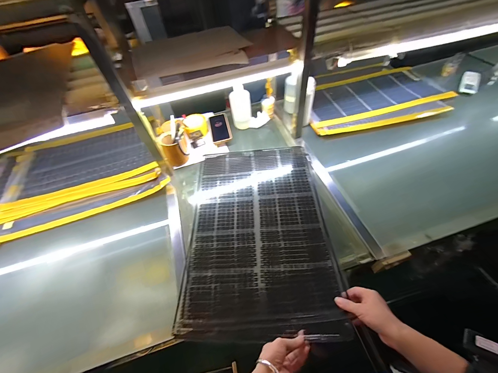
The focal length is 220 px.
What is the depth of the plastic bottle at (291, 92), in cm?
89.5
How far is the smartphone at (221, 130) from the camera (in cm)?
87.2
